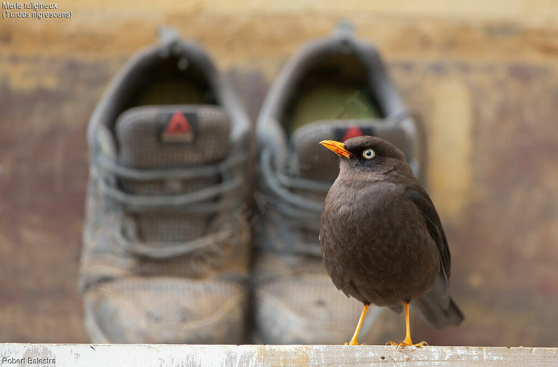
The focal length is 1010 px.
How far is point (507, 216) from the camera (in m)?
0.86
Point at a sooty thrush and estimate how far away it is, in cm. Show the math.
Position in the image: (385, 236)
Endpoints: (348, 139), (423, 343)
Size in pixels = √((423 - 348)² + (343 - 139)²) = 217 px
True size ≈ 11.6 cm
Distance from the camera = focal length · true size / size in pixels = 1010 · 11.6 / 217 = 54.0 cm
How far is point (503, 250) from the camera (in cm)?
85.4
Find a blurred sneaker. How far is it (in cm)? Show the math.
Position in the image: (305, 178)
Endpoints: (285, 341), (341, 33)
Size in pixels = √((341 - 285)² + (341 - 33)²) = 313 px
True size ≈ 23.8 cm
Distance from the camera = focal length · true size / size in pixels = 1010 · 23.8 / 313 = 76.8 cm
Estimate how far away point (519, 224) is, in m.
0.86
